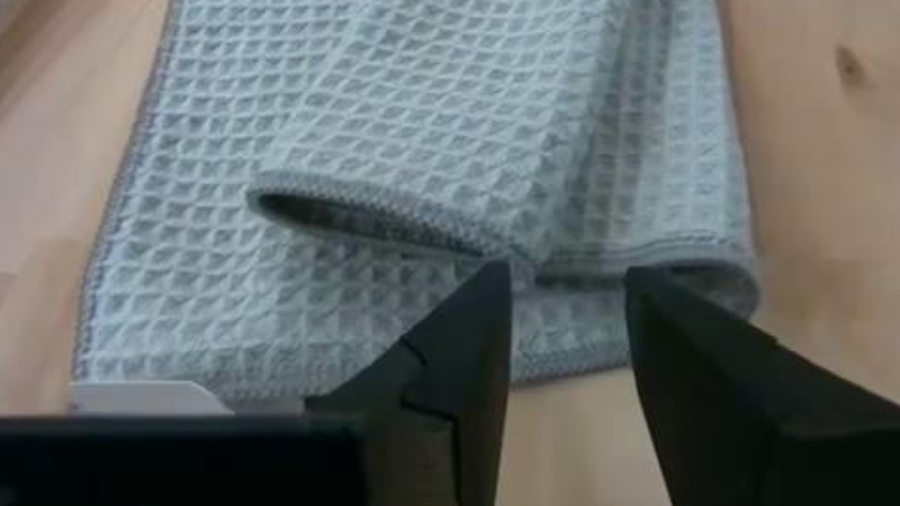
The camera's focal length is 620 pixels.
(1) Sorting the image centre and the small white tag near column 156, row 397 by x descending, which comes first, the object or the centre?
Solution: the centre
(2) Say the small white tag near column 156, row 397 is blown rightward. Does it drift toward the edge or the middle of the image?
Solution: the middle
